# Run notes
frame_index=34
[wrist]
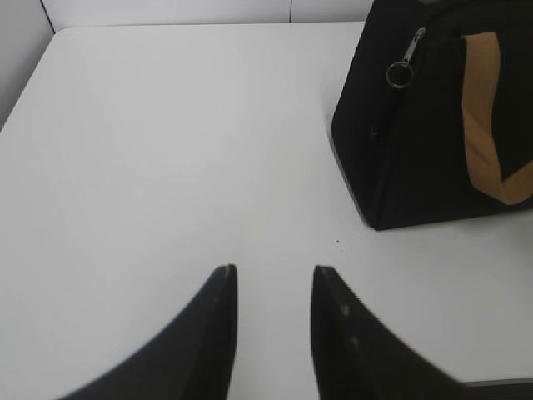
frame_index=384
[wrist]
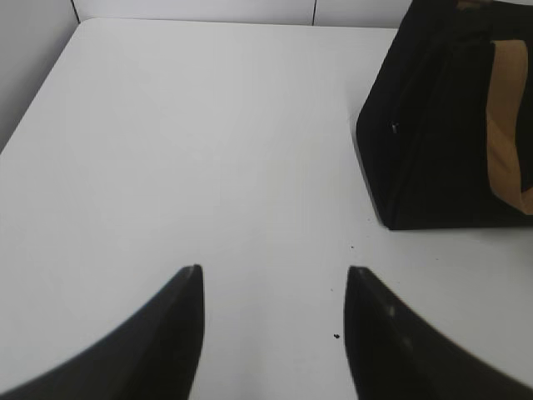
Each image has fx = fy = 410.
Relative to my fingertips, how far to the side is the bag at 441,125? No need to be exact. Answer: 14 centimetres right
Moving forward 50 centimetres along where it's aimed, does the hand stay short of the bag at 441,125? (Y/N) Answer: N
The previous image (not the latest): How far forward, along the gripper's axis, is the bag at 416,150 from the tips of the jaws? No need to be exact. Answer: 26 centimetres
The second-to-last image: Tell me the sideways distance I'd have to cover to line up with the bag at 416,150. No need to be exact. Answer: 13 centimetres right
